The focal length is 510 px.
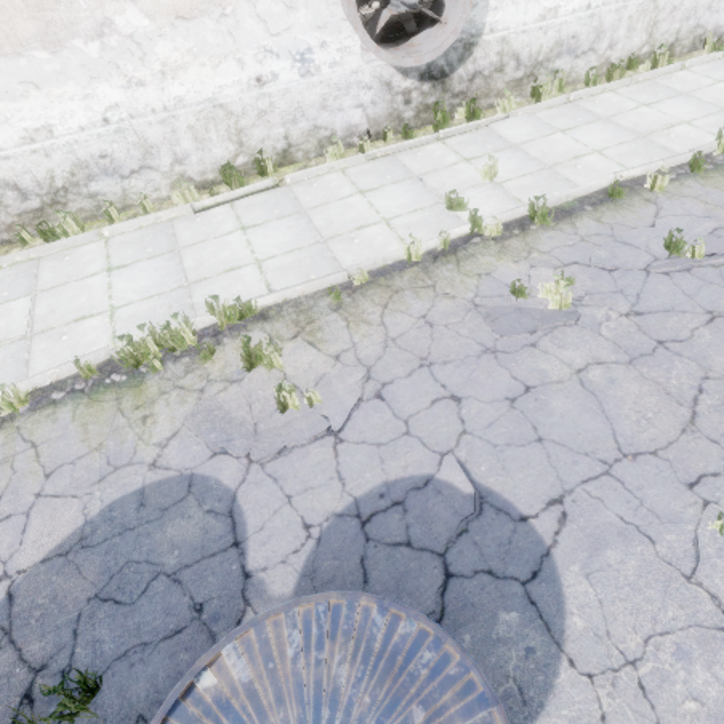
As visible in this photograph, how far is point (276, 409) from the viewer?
219 inches

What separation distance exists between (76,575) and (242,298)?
139 inches

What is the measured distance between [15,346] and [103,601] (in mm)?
4003

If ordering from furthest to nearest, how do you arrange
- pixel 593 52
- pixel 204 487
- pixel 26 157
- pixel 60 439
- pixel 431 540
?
pixel 593 52
pixel 26 157
pixel 60 439
pixel 204 487
pixel 431 540

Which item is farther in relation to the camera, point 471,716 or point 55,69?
point 55,69

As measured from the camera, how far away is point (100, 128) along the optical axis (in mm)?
8187

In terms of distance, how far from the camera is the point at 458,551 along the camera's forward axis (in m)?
4.20

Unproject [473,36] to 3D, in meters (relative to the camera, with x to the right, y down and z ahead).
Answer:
(2.07, -6.00, 9.07)

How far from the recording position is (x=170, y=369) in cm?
625

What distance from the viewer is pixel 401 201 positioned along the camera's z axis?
8124 millimetres

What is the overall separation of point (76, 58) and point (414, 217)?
17.1ft

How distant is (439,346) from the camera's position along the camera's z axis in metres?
5.81

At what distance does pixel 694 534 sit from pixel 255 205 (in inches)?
299

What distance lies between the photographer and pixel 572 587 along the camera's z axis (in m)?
3.86

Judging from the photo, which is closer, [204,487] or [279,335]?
[204,487]

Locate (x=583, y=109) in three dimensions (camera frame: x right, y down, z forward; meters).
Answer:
(4.39, -4.98, 9.55)

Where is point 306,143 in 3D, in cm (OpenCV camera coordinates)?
(-96, -399, 936)

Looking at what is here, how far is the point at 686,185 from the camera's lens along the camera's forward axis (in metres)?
7.29

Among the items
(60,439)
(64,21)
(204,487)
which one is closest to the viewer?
(204,487)

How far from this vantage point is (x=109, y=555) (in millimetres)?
4751

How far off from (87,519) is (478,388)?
3905mm

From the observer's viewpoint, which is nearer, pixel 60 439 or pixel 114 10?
pixel 60 439

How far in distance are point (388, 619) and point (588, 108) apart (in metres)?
10.2
